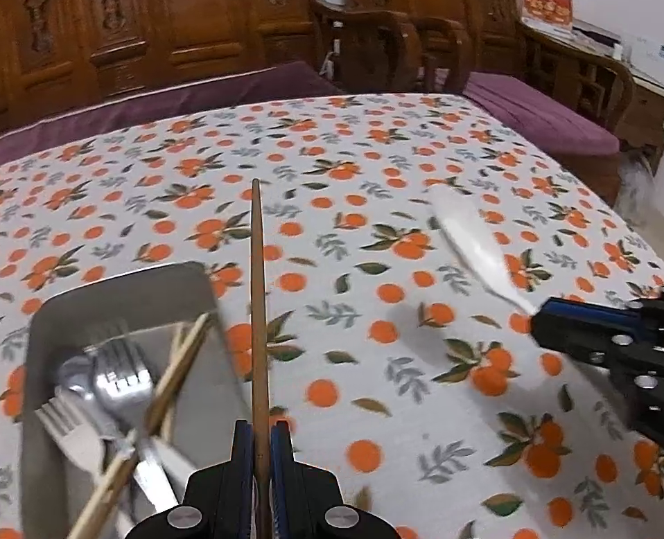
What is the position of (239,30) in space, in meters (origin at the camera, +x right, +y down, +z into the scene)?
(-0.239, -0.717, 1.098)

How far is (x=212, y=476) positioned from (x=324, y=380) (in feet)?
0.590

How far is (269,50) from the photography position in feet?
3.783

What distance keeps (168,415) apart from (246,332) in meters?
0.084

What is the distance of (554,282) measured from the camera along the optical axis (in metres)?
0.360

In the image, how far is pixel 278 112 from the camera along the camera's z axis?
60.8 cm

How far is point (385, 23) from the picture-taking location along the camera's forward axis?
0.778m

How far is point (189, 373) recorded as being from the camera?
10.14 inches

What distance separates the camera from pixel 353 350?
0.938 feet

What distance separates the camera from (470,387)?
26.9 cm

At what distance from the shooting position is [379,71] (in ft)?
2.847

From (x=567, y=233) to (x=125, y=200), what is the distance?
48.4 centimetres

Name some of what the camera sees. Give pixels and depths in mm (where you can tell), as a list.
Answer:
- orange-print cloth (437, 411): 254 mm
- brown chopstick (258, 300)
- metal tray (125, 289): 255 mm

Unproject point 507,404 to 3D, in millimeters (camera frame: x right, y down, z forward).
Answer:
(121, 86, 260)

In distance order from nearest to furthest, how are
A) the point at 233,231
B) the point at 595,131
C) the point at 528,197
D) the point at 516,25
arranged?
the point at 233,231, the point at 528,197, the point at 595,131, the point at 516,25

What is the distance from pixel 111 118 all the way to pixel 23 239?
67.7 cm

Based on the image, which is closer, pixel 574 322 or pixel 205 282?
pixel 574 322

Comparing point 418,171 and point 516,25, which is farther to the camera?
point 516,25
